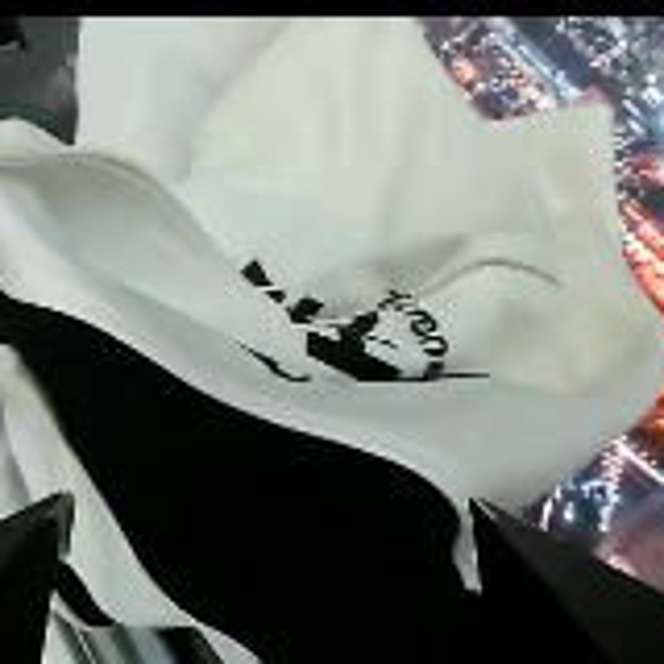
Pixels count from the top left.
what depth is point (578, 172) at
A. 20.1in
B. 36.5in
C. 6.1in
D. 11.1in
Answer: A
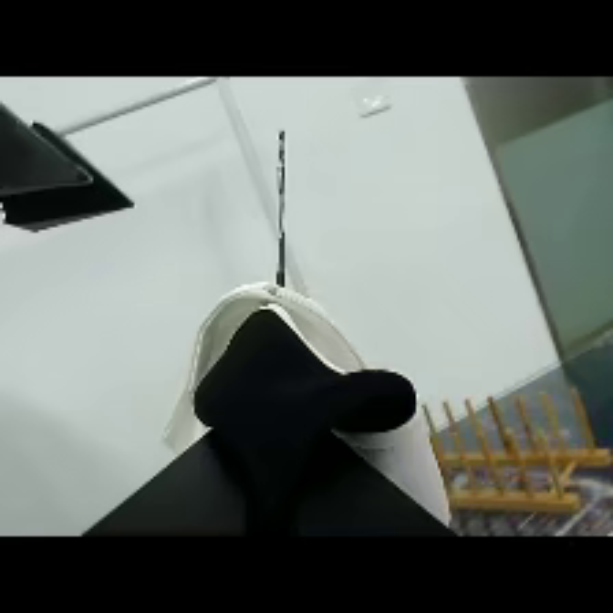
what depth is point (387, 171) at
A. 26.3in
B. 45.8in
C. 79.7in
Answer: B
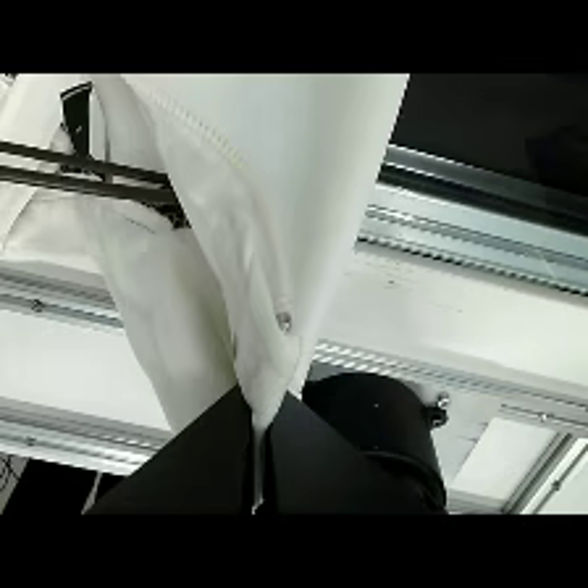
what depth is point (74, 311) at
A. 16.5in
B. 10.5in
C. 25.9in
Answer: A
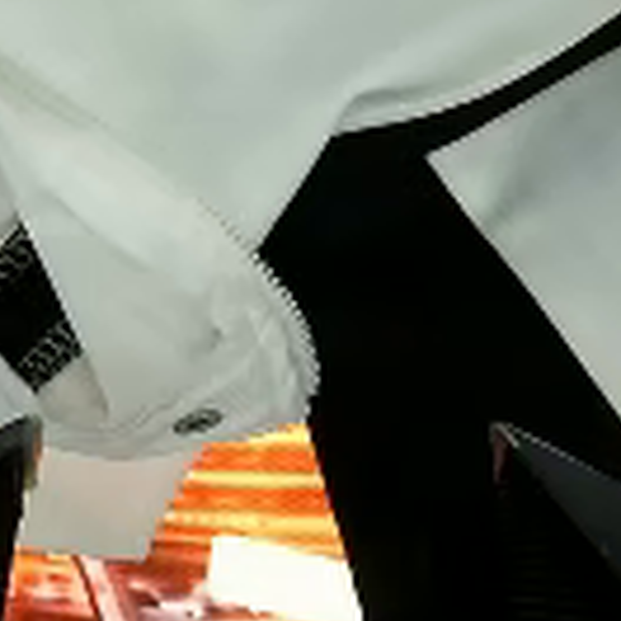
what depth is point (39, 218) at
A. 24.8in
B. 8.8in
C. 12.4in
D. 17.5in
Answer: B
